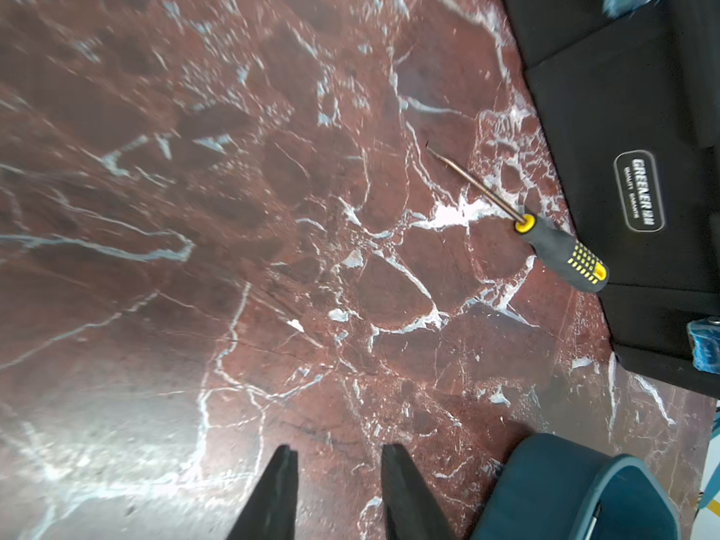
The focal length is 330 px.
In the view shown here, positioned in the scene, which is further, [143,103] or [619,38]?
[619,38]

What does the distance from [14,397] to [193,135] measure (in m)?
0.124

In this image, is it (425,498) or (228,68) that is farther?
(228,68)

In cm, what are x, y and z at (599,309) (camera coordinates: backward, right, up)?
(-33.2, 22.8, -3.6)

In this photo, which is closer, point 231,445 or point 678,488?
point 231,445

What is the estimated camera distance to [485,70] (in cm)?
24.3

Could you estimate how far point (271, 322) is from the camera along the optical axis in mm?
170

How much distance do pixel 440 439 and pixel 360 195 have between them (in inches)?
6.54

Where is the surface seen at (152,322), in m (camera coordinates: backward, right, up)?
(-0.142, -0.094, -0.022)

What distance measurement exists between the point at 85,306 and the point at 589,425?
0.412 meters

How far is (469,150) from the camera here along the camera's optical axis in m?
0.237

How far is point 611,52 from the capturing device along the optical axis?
0.211m

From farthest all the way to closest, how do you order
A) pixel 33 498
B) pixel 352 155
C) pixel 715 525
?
pixel 715 525
pixel 352 155
pixel 33 498

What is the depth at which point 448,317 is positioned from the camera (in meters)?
0.233

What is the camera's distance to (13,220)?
117mm

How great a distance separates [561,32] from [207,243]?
0.257m

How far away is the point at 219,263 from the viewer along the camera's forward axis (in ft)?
0.510

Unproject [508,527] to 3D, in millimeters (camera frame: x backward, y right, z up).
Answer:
(-236, 103, -168)

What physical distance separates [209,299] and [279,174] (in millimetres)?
69

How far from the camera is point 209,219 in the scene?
0.153m

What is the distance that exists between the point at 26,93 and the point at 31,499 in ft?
0.493

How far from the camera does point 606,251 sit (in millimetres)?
291

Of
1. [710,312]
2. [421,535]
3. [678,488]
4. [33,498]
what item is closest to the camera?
[421,535]
